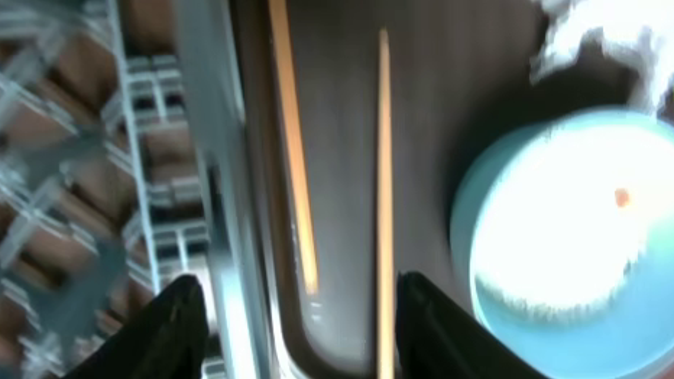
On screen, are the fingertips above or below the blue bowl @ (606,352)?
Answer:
above
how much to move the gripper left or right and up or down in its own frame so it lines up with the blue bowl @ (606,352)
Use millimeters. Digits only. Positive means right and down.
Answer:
(+152, +123)
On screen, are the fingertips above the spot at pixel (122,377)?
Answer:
yes
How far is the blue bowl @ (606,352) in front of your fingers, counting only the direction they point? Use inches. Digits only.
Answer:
3.3
